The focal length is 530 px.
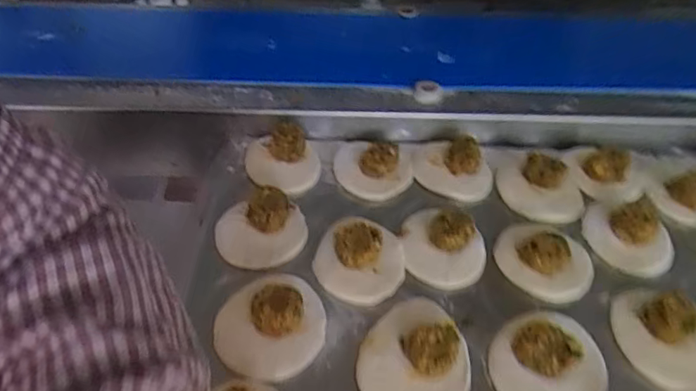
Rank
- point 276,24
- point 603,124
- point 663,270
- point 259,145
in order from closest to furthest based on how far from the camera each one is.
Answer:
point 663,270, point 259,145, point 603,124, point 276,24

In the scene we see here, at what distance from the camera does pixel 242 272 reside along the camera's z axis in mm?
471

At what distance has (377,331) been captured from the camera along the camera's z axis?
42.4 cm

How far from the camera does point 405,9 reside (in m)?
0.855

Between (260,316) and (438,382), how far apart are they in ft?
0.468

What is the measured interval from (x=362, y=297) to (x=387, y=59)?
44.9 centimetres

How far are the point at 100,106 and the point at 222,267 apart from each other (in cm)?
29.0

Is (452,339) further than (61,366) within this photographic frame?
Yes

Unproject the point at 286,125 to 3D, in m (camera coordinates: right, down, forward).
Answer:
(-0.067, -0.077, 0.578)

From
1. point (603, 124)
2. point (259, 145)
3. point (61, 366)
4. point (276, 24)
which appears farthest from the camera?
point (276, 24)

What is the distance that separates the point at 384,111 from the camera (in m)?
0.625

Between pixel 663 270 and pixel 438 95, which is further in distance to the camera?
pixel 438 95

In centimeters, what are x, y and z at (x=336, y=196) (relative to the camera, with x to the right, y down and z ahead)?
(-1.2, 0.1, 55.7)

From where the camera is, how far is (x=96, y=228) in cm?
23.5

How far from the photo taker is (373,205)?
54.9 centimetres

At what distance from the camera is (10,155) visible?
213mm

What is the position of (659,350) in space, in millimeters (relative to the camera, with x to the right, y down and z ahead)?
(252, 126, 429)

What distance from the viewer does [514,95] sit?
657 mm

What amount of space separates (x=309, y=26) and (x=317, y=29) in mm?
13

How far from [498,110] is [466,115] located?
0.041 meters

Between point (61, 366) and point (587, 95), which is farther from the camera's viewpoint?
point (587, 95)

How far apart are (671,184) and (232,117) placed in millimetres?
500

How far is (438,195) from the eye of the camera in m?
0.567
